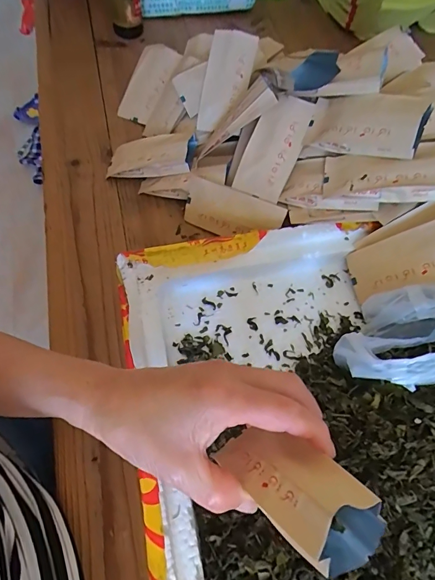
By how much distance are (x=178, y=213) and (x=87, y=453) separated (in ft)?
0.853

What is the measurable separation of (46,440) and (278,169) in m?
0.351

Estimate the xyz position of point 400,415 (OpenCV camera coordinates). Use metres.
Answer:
(0.128, 0.088, 0.262)

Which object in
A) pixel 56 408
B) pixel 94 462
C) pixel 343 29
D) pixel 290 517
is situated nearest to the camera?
pixel 290 517

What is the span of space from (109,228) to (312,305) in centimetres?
23.4

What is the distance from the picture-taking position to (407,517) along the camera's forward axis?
221mm

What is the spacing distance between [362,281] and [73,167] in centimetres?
35.7

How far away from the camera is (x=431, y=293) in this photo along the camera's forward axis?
0.983ft

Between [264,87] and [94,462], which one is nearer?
[94,462]

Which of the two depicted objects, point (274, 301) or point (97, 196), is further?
point (97, 196)

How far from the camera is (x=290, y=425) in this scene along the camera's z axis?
20.6 cm

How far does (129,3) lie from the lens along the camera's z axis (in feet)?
1.895

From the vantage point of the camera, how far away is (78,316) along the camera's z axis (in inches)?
14.66

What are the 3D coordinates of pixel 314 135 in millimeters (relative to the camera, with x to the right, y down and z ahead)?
(99, -156, 380)

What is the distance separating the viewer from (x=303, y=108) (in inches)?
15.28

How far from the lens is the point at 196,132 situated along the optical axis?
1.455 feet

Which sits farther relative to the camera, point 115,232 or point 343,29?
point 343,29

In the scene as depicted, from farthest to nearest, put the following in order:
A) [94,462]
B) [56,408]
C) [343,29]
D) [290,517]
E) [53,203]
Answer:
[343,29] > [53,203] > [94,462] > [56,408] > [290,517]

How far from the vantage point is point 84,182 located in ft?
1.455

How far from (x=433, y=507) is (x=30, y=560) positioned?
0.258m

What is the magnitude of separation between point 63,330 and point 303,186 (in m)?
0.279

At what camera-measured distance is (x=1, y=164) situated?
117.3cm

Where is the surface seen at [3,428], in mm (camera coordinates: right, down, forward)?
(-202, 131, 353)
